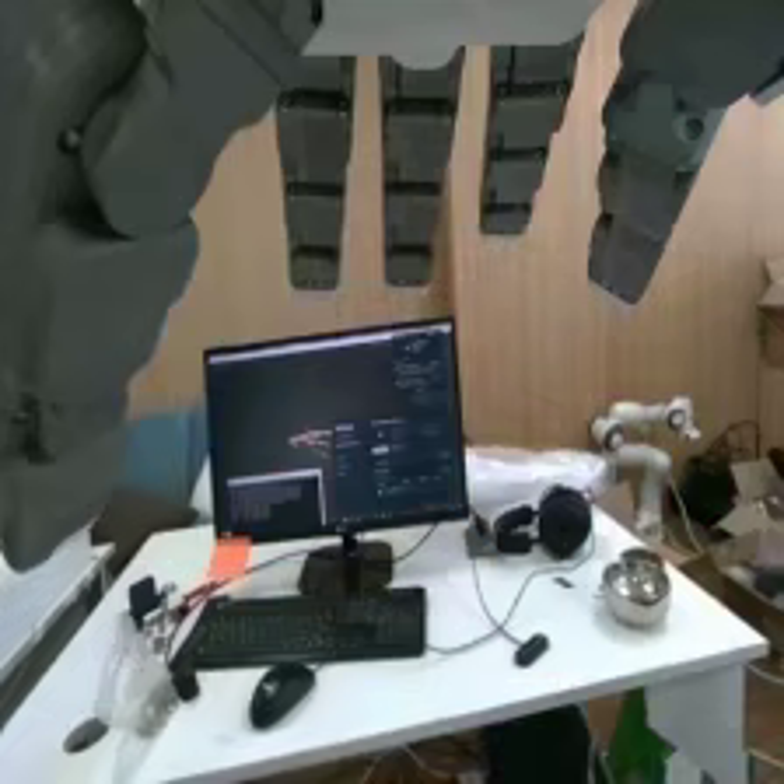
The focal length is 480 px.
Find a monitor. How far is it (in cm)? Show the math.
Location: (337, 428)
Edge pixels: (211, 464), (462, 446)
Span in pixels = sqrt((462 - 211)^2 + (464 - 446)^2) = 252 px
True span ≈ 53.8 cm
Distance = focal length * true span / span in pixels = 480 * 53.8 / 252 = 102.5 cm
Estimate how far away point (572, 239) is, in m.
2.749
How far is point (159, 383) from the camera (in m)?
2.664
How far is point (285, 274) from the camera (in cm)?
268.5
